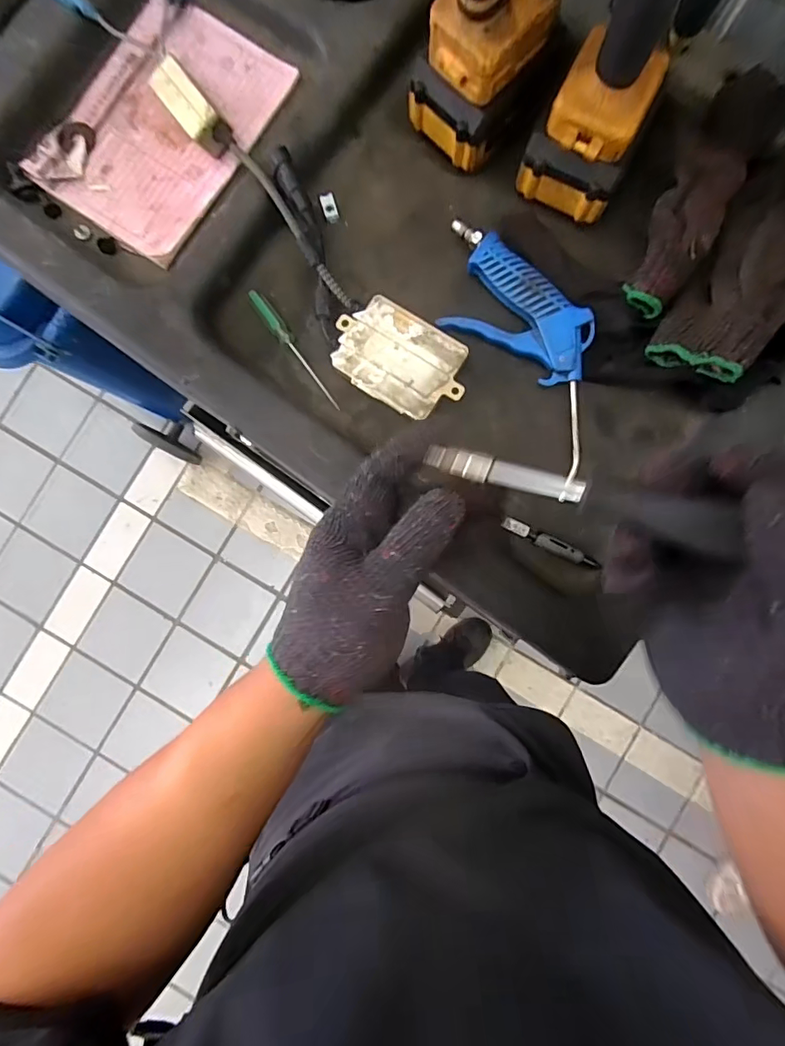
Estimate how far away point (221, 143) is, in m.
0.372
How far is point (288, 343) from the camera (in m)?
0.401
